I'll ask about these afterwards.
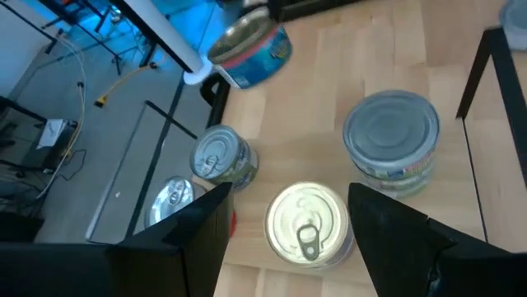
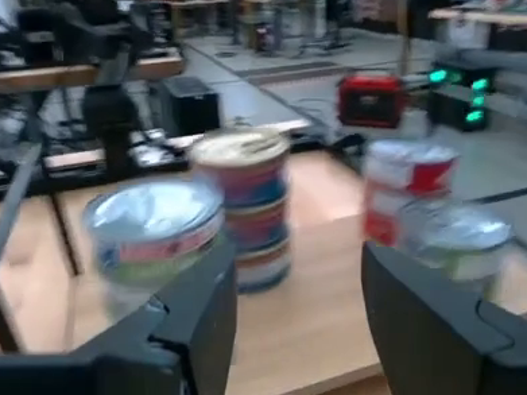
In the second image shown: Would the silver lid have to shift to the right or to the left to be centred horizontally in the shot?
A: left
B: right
B
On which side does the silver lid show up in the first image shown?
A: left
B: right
B
